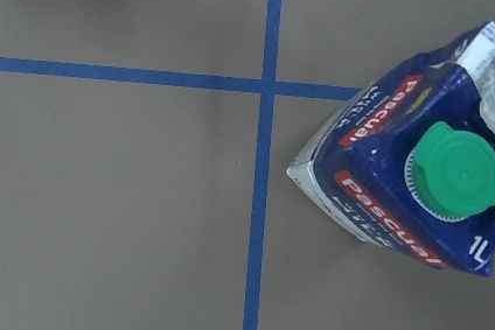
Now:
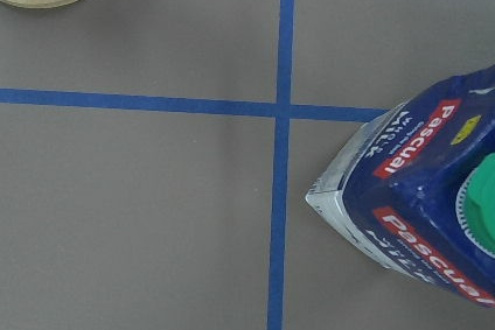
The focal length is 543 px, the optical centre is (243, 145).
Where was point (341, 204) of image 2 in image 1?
[312, 173]
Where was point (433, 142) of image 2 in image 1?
[395, 114]
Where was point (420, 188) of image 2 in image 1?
[373, 152]
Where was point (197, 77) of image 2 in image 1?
[187, 52]
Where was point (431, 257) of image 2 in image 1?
[385, 219]
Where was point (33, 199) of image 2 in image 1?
[26, 164]
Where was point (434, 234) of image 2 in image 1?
[386, 196]
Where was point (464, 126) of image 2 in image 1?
[418, 98]
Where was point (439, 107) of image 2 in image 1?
[404, 82]
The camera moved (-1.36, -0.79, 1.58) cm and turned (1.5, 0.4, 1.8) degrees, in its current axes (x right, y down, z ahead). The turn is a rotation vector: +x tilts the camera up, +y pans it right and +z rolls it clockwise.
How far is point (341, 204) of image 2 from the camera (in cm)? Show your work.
In image 1: (312, 173)
Lens distortion: small
With the camera's turn undone = (312, 173) rotated by (-1.5, -0.4, -1.8) degrees = (309, 185)
Disparity in x = 309 − 341 = -32 px
Pixels from centre = 309 − 243 = 66 px
Depth = (focal length × move right − pixels from centre × move ahead) ÷ disparity = (543 × (-1.36) − 66 × 1.58) ÷ (-32) = (-738.48 − 104.28) ÷ (-32) = -842.76 ÷ (-32) = 26.3 cm
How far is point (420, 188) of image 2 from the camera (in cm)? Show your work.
In image 1: (373, 152)
Lens distortion: small
With the camera's turn undone = (373, 152) rotated by (-1.5, -0.4, -1.8) degrees = (369, 162)
Disparity in x = 369 − 420 = -51 px
Pixels from centre = 369 − 243 = 126 px
Depth = (focal length × move right − pixels from centre × move ahead) ÷ disparity = (543 × (-1.36) − 126 × 1.58) ÷ (-51) = (-738.48 − 199.08) ÷ (-51) = -937.56 ÷ (-51) = 18.4 cm
